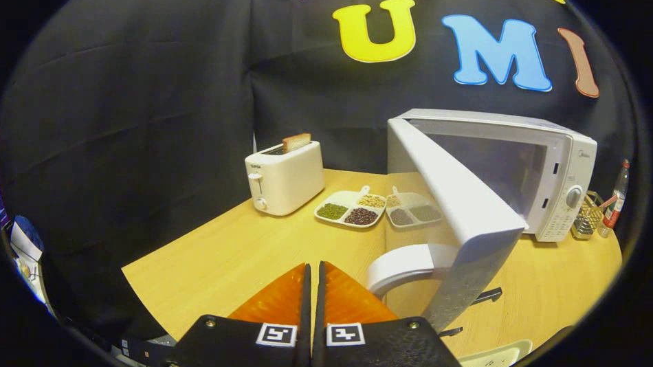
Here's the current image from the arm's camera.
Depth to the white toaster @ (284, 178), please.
0.497 meters
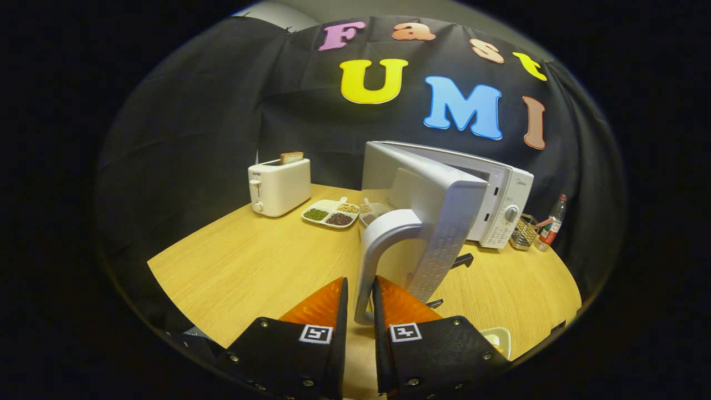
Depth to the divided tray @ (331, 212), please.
0.555 meters
